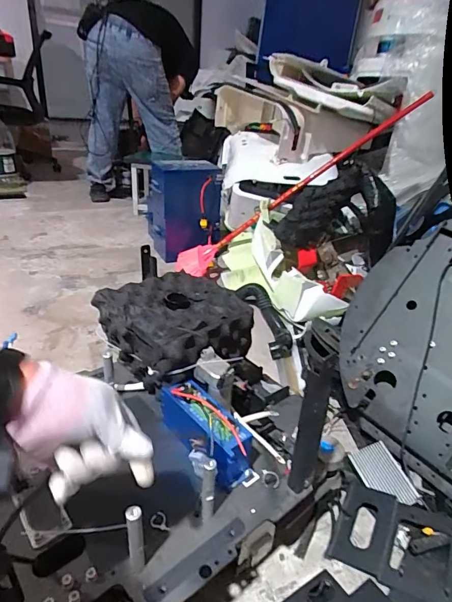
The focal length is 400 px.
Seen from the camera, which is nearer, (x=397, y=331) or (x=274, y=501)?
(x=274, y=501)

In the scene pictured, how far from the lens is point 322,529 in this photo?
2.212ft

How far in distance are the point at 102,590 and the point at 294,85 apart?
166.0cm

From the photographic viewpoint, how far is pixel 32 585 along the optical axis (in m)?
0.428

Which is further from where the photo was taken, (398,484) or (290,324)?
(290,324)

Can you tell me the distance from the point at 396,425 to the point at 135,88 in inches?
81.66

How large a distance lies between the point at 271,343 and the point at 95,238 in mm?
1106

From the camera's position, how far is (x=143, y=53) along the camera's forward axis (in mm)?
1983

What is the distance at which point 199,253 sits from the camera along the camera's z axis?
1.515 meters

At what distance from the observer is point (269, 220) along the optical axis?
1.410m

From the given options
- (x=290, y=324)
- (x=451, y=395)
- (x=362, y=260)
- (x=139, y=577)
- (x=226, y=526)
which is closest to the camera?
(x=139, y=577)

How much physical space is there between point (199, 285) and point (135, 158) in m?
1.733

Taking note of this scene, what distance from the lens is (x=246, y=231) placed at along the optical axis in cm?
155.5

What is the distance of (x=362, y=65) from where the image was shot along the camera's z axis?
1.708 meters

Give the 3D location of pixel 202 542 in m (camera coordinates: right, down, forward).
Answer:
(-0.028, 0.288, 0.480)

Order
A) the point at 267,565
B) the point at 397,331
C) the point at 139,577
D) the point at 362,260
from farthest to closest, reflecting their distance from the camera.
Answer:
the point at 362,260, the point at 397,331, the point at 267,565, the point at 139,577

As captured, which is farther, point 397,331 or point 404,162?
point 404,162

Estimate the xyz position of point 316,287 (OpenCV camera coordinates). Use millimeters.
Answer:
(261, -40, 1156)

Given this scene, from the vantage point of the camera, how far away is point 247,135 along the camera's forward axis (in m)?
1.784

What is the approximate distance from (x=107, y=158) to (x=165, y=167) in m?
0.846

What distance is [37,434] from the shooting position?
0.991 ft

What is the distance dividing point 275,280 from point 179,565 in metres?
0.988

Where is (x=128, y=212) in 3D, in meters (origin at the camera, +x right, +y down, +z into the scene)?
(-0.534, -0.487, 2.204)
